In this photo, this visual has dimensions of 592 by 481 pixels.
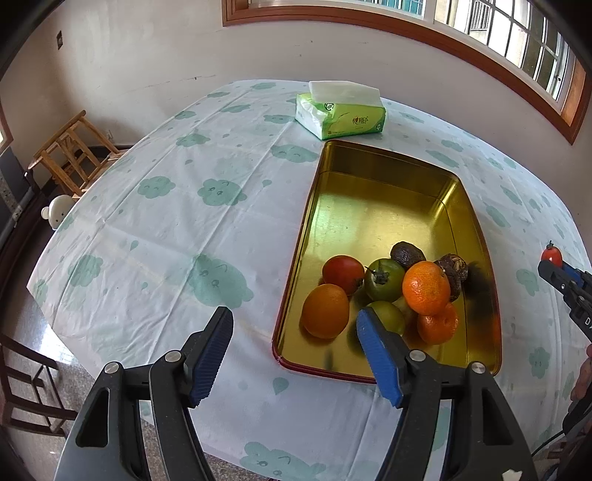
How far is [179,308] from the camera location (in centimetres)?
17.7

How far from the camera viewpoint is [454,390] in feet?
0.187

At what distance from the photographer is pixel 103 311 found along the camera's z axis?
0.166 meters

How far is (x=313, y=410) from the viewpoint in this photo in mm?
137

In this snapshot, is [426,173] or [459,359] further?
[426,173]

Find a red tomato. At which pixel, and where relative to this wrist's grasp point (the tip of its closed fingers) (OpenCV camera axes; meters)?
(343, 269), offset (0.038, -0.021, 0.041)

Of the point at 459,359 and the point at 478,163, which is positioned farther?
the point at 478,163

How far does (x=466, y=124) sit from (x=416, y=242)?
774 mm

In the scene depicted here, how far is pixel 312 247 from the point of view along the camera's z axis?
8.43 inches

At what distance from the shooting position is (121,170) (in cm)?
29.5

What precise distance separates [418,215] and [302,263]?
0.158 meters

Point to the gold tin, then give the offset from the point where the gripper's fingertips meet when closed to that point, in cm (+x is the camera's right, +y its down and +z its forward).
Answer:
(370, 207), offset (8.7, -8.5, 11.5)

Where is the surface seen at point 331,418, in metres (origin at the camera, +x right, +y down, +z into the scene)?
(0.027, 0.123, 0.133)

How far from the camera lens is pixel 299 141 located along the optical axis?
12.70 inches

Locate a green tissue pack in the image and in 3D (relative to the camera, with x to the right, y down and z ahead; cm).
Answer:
(340, 111), at (7.1, -21.4, 29.7)

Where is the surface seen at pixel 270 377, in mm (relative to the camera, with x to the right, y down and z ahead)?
(-18, 94, 150)

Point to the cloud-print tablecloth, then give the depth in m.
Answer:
[167, 222], 0.229 m

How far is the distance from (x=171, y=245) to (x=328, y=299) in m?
0.166

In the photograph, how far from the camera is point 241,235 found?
0.724 feet

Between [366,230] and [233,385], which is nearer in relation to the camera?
[233,385]

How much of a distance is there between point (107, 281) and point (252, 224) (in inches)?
7.00
